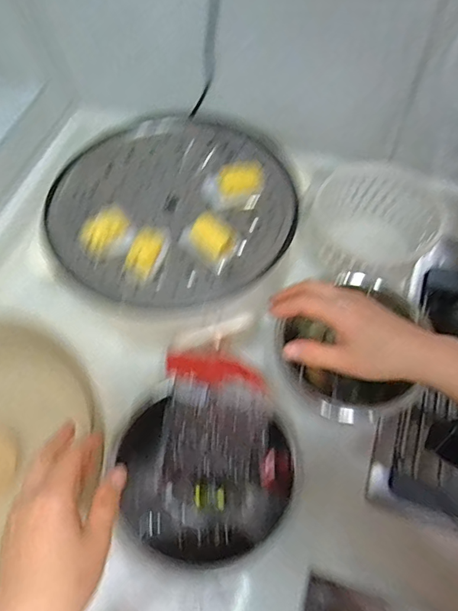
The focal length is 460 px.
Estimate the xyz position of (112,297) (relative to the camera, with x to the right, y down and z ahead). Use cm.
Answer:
(-14.6, -1.0, 58.0)

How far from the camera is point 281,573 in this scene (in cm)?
54.6

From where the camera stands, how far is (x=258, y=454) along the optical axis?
0.575m

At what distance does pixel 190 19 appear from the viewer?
65.5 centimetres

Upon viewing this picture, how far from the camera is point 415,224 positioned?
74.8cm

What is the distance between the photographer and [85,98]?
33.02 inches

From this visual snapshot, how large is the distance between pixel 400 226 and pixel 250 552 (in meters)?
0.530

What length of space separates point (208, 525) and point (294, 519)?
110mm

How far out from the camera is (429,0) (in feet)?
1.708

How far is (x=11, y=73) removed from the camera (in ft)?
2.528

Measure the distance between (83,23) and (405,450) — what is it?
79.7 cm

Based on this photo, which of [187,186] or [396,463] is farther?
[187,186]

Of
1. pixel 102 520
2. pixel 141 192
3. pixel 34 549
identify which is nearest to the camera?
pixel 34 549

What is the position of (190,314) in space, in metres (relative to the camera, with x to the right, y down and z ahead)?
(-0.048, 0.011, 0.577)

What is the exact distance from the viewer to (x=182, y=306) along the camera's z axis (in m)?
0.572

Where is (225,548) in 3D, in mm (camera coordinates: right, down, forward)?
(-5, 284, 543)

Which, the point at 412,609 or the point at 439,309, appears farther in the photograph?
the point at 439,309

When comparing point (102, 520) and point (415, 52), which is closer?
point (102, 520)

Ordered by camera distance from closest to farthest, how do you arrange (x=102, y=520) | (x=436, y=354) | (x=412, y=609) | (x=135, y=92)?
(x=102, y=520) < (x=436, y=354) < (x=412, y=609) < (x=135, y=92)

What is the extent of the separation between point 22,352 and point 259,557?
41.4 centimetres

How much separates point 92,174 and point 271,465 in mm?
467

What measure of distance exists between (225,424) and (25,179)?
0.593 m

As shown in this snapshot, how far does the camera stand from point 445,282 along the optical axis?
2.395 ft
